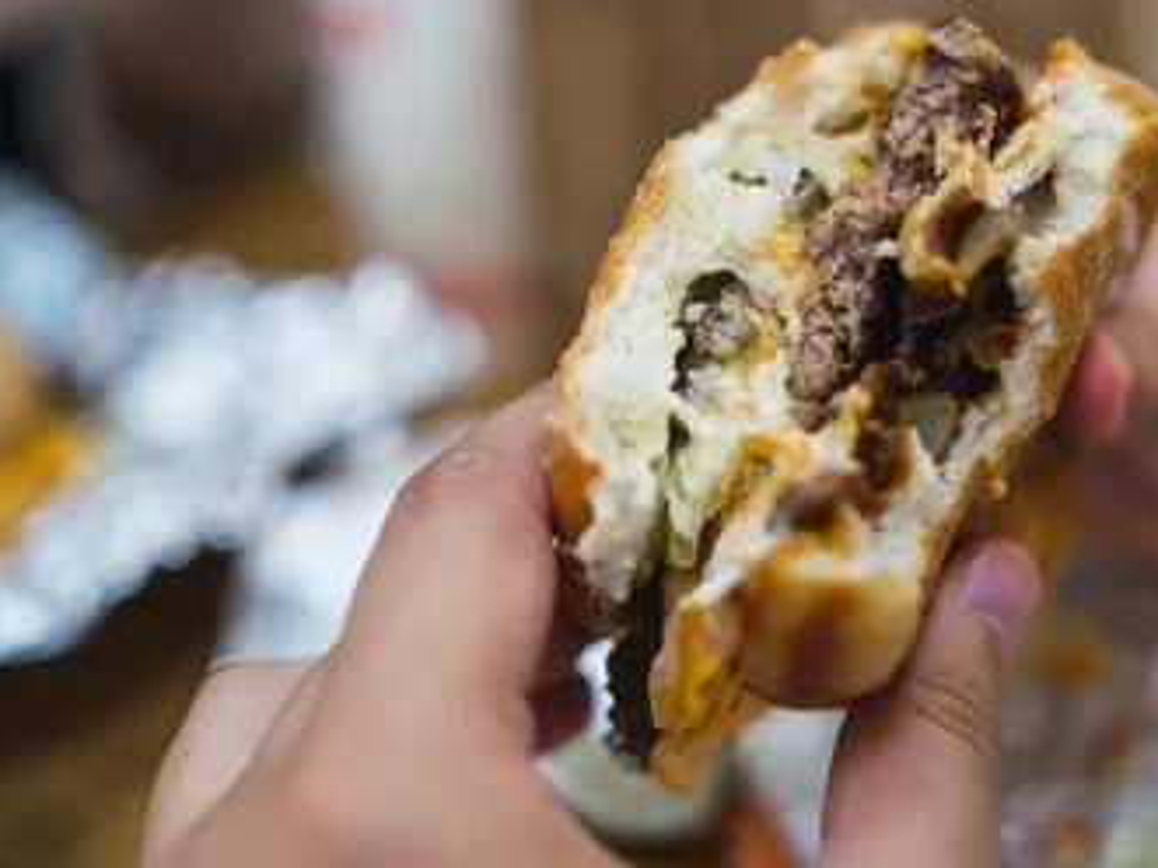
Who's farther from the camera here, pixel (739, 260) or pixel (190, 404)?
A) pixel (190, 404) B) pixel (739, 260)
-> A) pixel (190, 404)
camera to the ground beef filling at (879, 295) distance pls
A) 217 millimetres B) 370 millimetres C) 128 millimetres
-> B) 370 millimetres
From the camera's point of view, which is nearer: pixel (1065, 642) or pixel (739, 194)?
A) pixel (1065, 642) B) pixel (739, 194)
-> B) pixel (739, 194)
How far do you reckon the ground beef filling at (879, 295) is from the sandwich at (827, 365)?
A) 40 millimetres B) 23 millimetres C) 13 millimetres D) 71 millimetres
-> C) 13 millimetres
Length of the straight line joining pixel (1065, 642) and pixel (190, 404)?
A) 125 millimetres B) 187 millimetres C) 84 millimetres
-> B) 187 millimetres
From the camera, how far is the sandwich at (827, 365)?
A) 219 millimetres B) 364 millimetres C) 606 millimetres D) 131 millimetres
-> B) 364 millimetres
